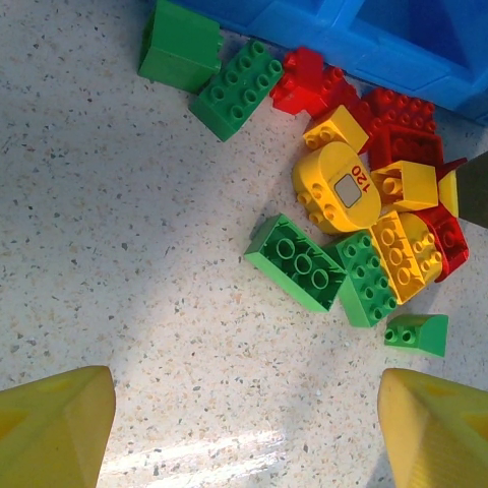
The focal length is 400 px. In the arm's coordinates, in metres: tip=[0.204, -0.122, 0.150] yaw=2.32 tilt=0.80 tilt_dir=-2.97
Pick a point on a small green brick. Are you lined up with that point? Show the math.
Small green brick: pixel (367, 297)
Spot straight below the gripper: (120, 344)
Gap right in the picture ≈ 0.159 m
Gap up in the picture ≈ 0.028 m
Picture right, in the arm's axes = (cos(yaw), sin(yaw)) = (cos(2.32), sin(2.32)) = (-0.681, 0.732)
Picture up, in the arm's axes = (-sin(yaw), cos(yaw)) = (-0.732, -0.681)
Move = gap right × picture right + gap up × picture up = 0.159 × (-0.681, 0.732) + 0.028 × (-0.732, -0.681) = (-0.129, 0.097) m
Goal = tip + move = (0.204, -0.122) + (-0.129, 0.097) = (0.075, -0.025) m
Length of the move = √((-0.129)² + 0.097²) = 0.161 m
Lined up (within 0.02 m)? 0.161 ≥ 0.02, so no
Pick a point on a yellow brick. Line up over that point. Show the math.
Yellow brick: pixel (336, 190)
Spot straight below the gripper: (120, 344)
Gap right in the picture ≈ 0.125 m
Gap up in the picture ≈ 0.096 m
Picture right, in the arm's axes = (cos(yaw), sin(yaw)) = (cos(2.32), sin(2.32)) = (-0.681, 0.732)
Picture up, in the arm's axes = (-sin(yaw), cos(yaw)) = (-0.732, -0.681)
Move = gap right × picture right + gap up × picture up = 0.125 × (-0.681, 0.732) + 0.096 × (-0.732, -0.681) = (-0.155, 0.026) m
Goal = tip + move = (0.204, -0.122) + (-0.155, 0.026) = (0.049, -0.096) m
Length of the move = √((-0.155)² + 0.026²) = 0.157 m
Lined up before the move (within 0.02 m)? 0.157 ≥ 0.02, so no
